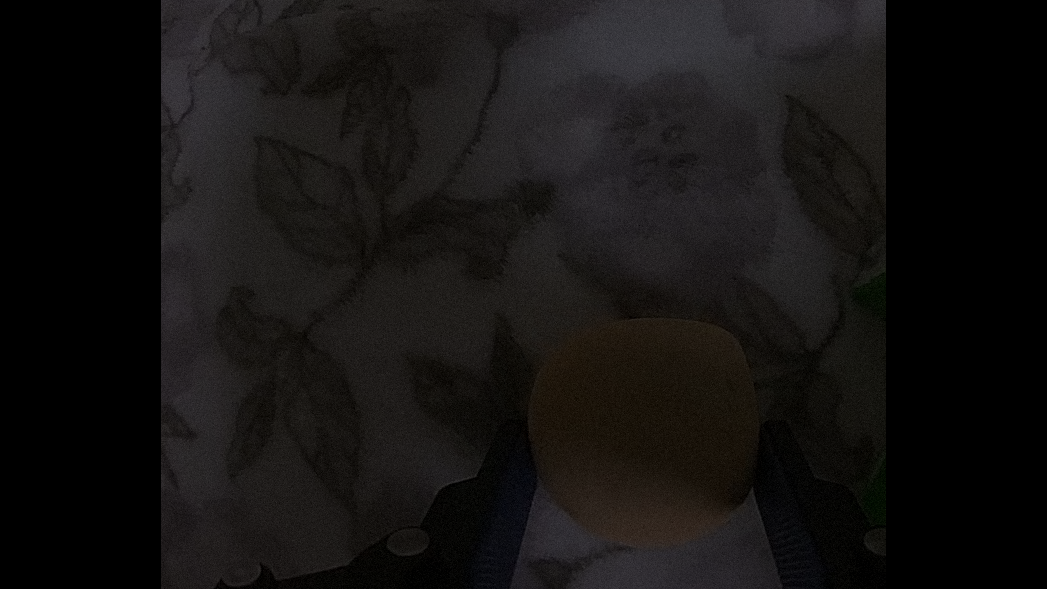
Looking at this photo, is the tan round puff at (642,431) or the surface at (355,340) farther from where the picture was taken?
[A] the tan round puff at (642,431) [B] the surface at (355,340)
[B]
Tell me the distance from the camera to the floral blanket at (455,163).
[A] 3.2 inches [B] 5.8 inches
[B]
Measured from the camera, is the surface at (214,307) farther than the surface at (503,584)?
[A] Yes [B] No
[A]
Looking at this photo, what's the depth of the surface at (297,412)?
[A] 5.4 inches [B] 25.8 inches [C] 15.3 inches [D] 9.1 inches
[A]
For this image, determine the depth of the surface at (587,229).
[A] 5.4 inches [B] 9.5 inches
[A]
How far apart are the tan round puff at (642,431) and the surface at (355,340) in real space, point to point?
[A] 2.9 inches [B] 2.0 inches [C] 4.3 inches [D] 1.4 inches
[A]
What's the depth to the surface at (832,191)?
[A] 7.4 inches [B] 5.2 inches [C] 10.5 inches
[B]
